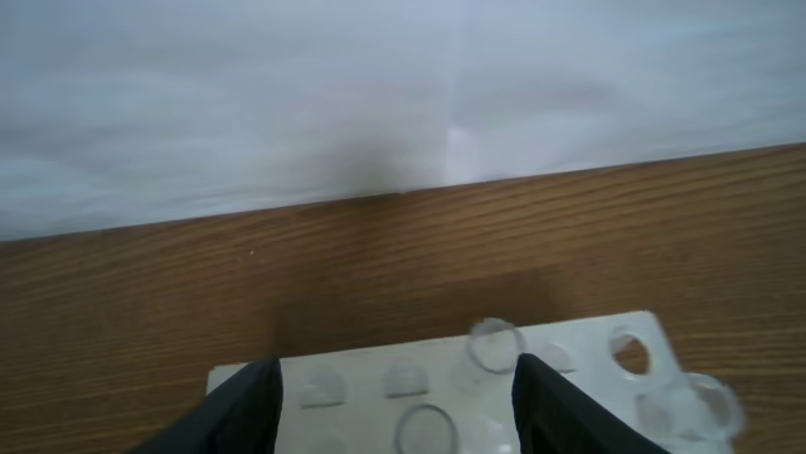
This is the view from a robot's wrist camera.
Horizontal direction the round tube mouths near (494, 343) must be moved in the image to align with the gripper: left.
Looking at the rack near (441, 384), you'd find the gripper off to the left in this shot.
